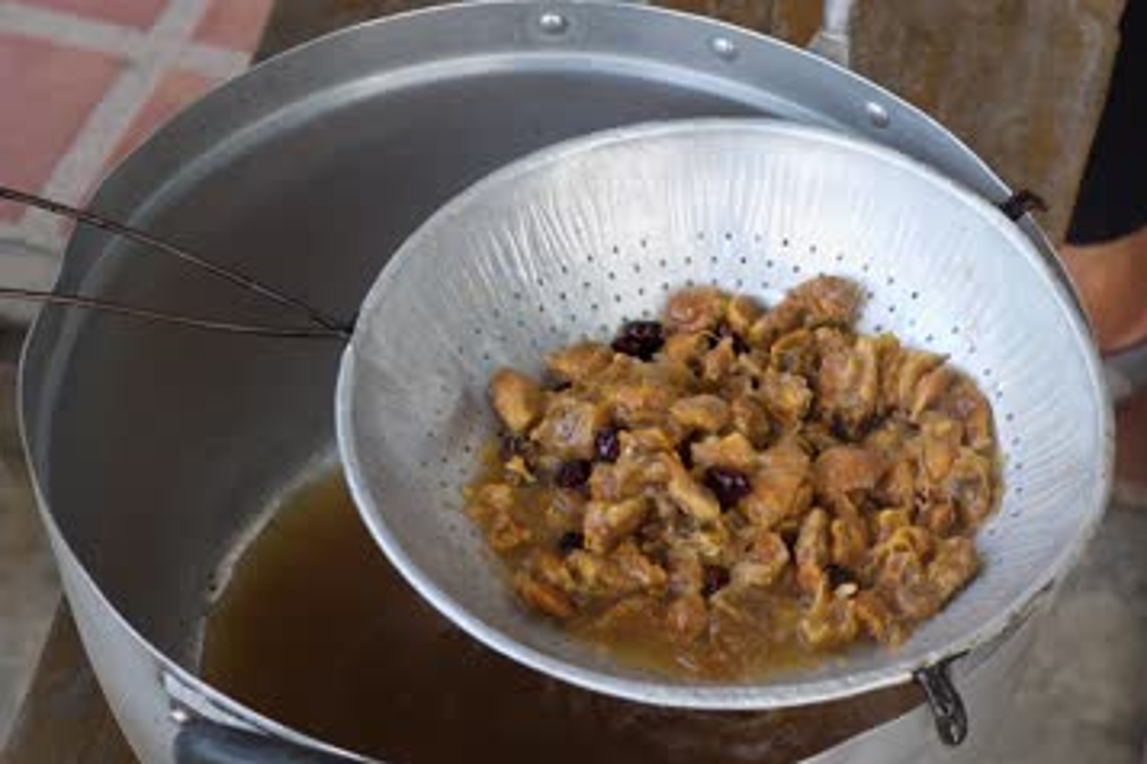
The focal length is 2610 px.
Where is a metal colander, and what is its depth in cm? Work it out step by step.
Location: (743, 242)
Edge pixels: (345, 357), (1097, 364)
Apparent size = √((1097 - 345)² + (364 - 357)²) = 752 px
True size ≈ 30.8 cm
Depth = focal length × true size / apparent size = 2610 × 30.8 / 752 = 106.9 cm
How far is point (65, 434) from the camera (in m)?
1.034
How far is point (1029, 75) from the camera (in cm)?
124.8
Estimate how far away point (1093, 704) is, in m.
1.442
